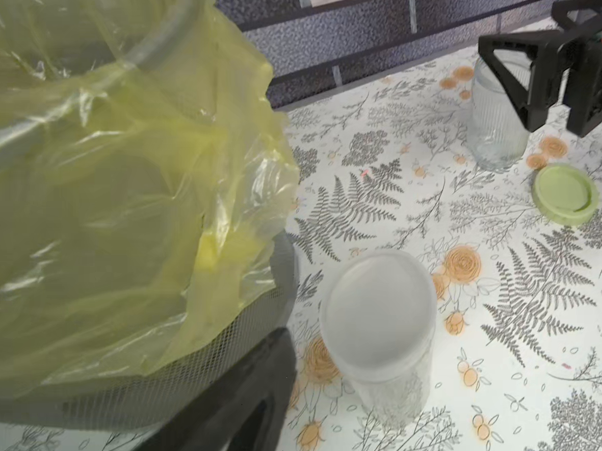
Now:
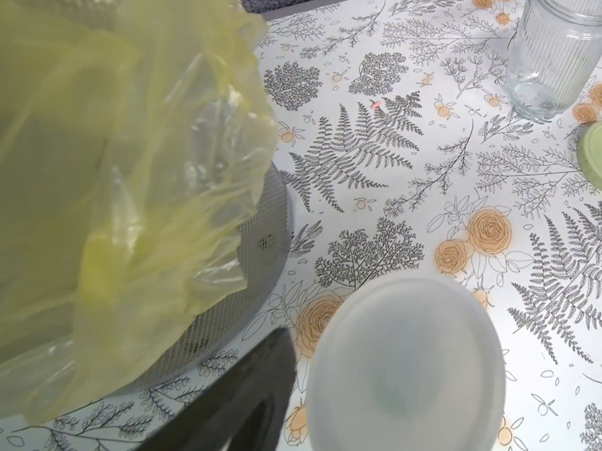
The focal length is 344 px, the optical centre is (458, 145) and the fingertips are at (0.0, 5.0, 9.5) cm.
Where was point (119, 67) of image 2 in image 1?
[220, 144]
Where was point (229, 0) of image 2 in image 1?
[268, 105]
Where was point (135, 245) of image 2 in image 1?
[225, 238]
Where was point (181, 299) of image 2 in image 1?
[237, 290]
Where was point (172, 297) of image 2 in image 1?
[233, 284]
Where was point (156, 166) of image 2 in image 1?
[237, 193]
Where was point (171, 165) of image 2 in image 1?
[244, 193]
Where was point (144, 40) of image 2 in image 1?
[230, 130]
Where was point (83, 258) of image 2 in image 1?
[199, 245]
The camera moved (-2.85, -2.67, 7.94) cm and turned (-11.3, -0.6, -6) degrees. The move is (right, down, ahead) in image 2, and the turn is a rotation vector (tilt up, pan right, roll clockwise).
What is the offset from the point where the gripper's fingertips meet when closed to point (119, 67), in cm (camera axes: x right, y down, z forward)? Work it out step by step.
Same point in image 1: (220, 144)
Lens distortion: small
Corrected for the turn = (220, 144) rotated by (11.3, 0.6, 6) degrees = (224, 50)
Shift in x = 224 − 119 = 105 px
Pixels from centre = 224 − 458 = -234 px
Depth = (focal length × move right − pixels from centre × move ahead) ÷ shift = (344 × (-2.85) − (-234) × 7.94) ÷ 105 = (-980.4 − (-1857.96)) ÷ 105 = 877.56 ÷ 105 = 8.4 cm
Right of the camera = (x − centre x) × depth ÷ focal length = (119 − 458) × 8.4 ÷ 344 = -8.3 cm
Down from the camera = (y − centre y) × depth ÷ focal length = (67 − 145) × 8.4 ÷ 344 = -1.9 cm
Offset = (right, down, depth) − fingertips = (-8.3, -1.9, 8.4) − (0.0, 5.0, 9.5) = (-8.3, -6.9, -1.1) cm
Between the fingers? no
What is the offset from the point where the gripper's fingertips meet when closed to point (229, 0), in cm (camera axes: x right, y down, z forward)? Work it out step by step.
Same point in image 1: (268, 105)
Lens distortion: small
Corrected for the turn = (268, 105) rotated by (11.3, 0.6, 6) degrees = (272, 13)
Shift in x = 272 − 229 = 43 px
Pixels from centre = 272 − 458 = -186 px
Depth = (focal length × move right − pixels from centre × move ahead) ÷ shift = (344 × (-2.85) − (-186) × 7.94) ÷ 43 = (-980.4 − (-1476.84)) ÷ 43 = 496.44 ÷ 43 = 11.5 cm
Right of the camera ≈ -7.7 cm
Down from the camera ≈ -4.6 cm
Offset = (right, down, depth) − fingertips = (-7.7, -4.6, 11.5) − (0.0, 5.0, 9.5) = (-7.7, -9.6, 2.0) cm
Between the fingers? no
